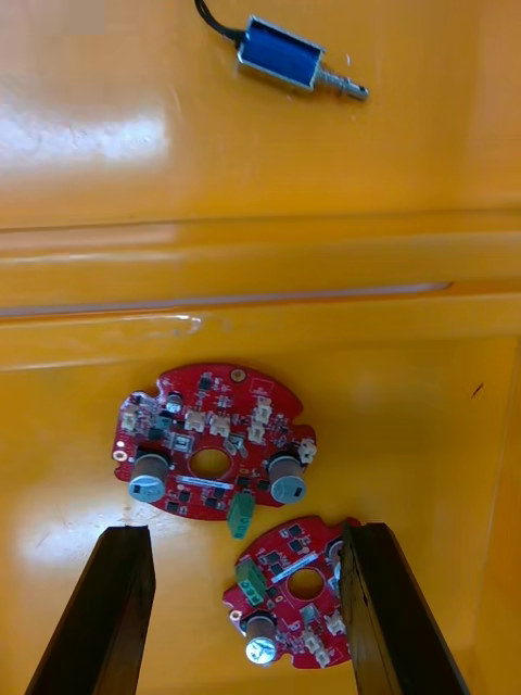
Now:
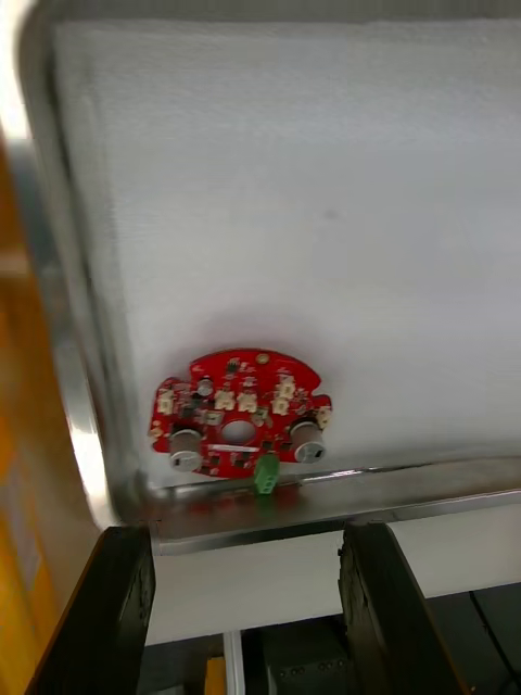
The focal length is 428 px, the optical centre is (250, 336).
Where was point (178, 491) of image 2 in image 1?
out of view
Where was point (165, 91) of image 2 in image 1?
out of view
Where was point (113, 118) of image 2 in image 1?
out of view
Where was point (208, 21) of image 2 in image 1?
out of view
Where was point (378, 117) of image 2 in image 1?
out of view
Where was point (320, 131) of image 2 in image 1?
out of view
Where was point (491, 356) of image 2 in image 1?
out of view
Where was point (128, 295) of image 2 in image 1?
out of view
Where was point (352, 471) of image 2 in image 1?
out of view
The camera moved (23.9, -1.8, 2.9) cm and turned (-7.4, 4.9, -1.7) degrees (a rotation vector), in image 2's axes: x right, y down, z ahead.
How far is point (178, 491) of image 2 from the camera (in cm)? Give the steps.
Same point in image 1: out of view, so can't triangulate
Depth by eye ≈ 24.1 cm
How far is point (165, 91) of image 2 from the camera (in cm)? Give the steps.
Same point in image 1: out of view, so can't triangulate
Depth by eye ≈ 16.3 cm
